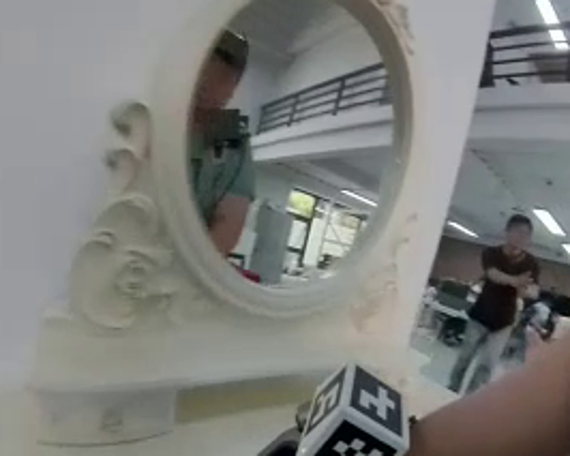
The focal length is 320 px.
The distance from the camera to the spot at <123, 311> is 44 centimetres.
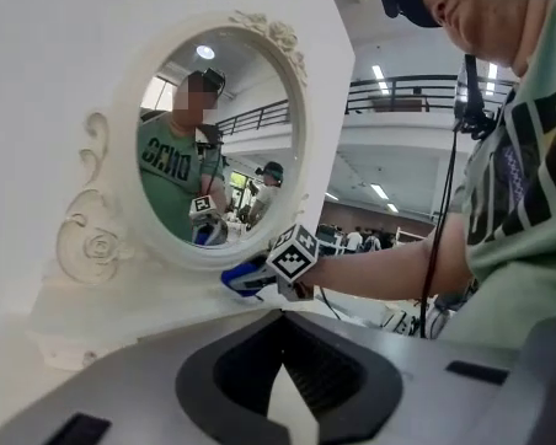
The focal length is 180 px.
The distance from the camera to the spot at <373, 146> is 249 centimetres.
